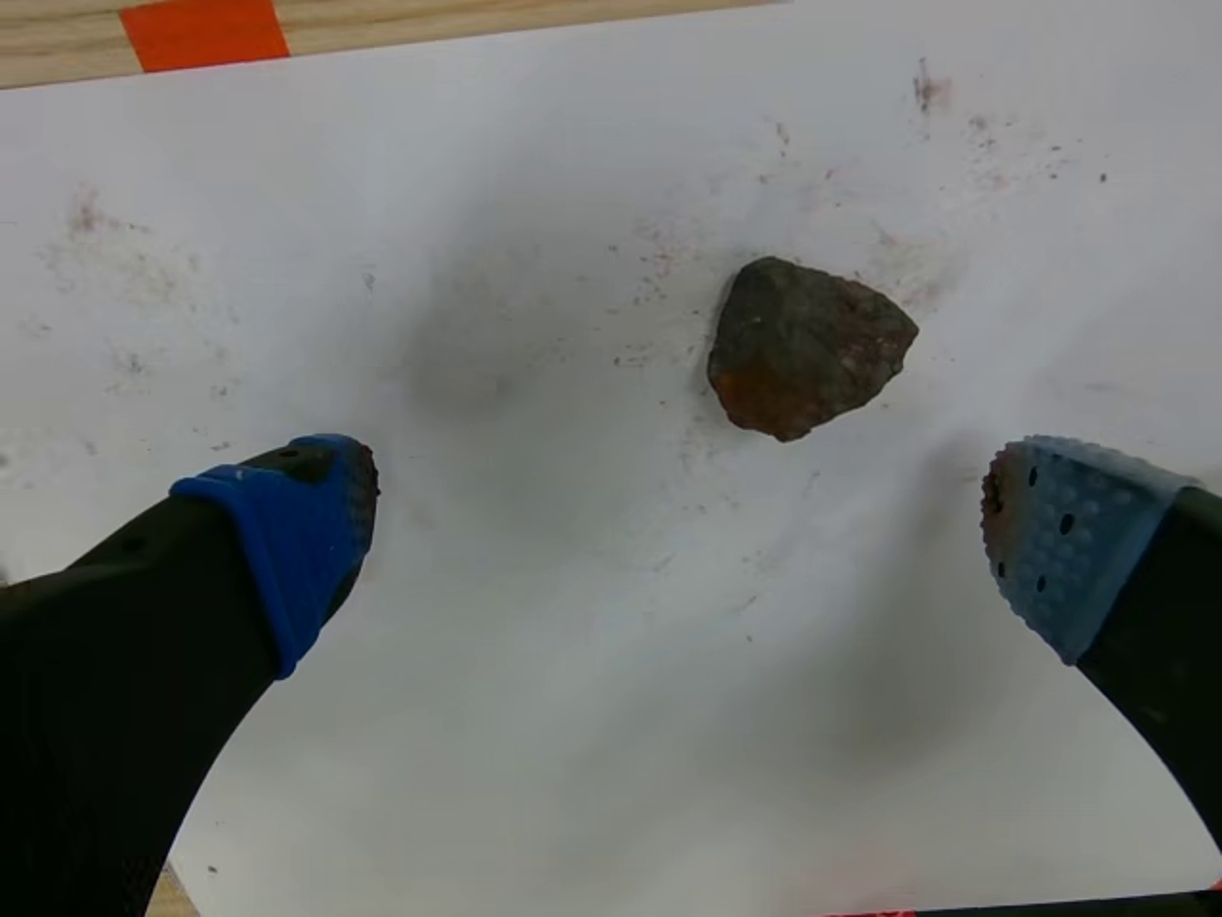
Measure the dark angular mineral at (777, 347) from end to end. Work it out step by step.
True span ≈ 2.6 cm
Endpoints: (714, 326), (886, 384)
Apparent span = √((886 − 714)² + (384 − 326)²) = 182 px
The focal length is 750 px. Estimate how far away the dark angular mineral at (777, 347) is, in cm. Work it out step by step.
Depth = focal length × true span / apparent span = 750 × 2.6 / 182 = 10.7 cm
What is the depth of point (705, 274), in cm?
11.4
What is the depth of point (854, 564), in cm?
14.1
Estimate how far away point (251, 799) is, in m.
0.171
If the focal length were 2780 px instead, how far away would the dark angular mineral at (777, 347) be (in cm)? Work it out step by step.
Depth = focal length × true span / apparent span = 2780 × 2.6 / 182 = 39.7 cm
